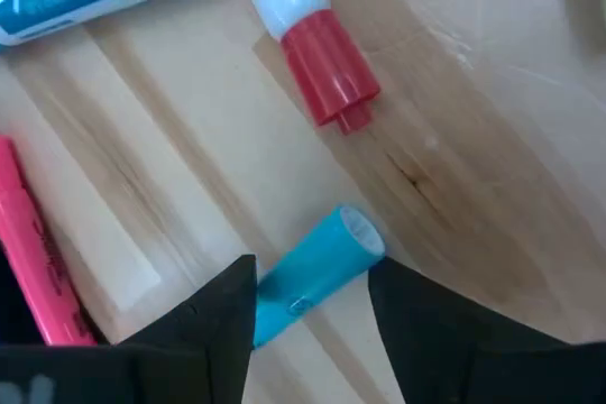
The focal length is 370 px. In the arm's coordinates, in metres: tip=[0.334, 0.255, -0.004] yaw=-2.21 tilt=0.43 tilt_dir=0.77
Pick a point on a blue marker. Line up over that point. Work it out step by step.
Blue marker: pixel (340, 248)
Spot straight below the gripper: (315, 266)
Error right in the image ≈ 0.009 m
Error up in the image ≈ 0.011 m
Image right, in the arm's axes = (cos(yaw), sin(yaw)) = (cos(-2.21), sin(-2.21)) = (-0.597, -0.803)
Image up, in the arm's axes = (-sin(yaw), cos(yaw)) = (0.803, -0.597)
Move = error right · image right + error up · image up = 0.009 · (-0.597, -0.803) + 0.011 · (0.803, -0.597) = (0.003, -0.014) m
New position = tip + move = (0.334, 0.255) + (0.003, -0.014) = (0.337, 0.241) m
Distance to move = √(0.003² + (-0.014)²) = 0.014 m
Lined up to begin with (within 0.02 m)? 0.014 < 0.02, so yes
